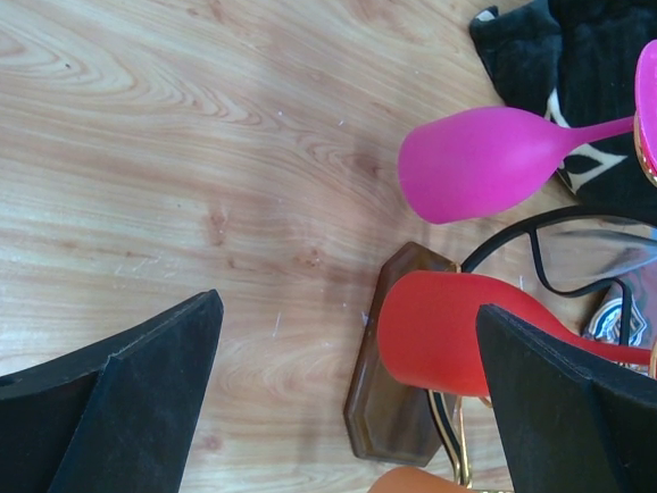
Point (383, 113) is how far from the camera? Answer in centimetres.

45.7 cm

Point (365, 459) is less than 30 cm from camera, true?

no

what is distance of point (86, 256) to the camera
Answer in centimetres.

31.0 cm

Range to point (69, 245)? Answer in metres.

0.305 m

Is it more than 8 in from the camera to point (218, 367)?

yes

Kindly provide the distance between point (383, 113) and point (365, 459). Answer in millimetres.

343 mm

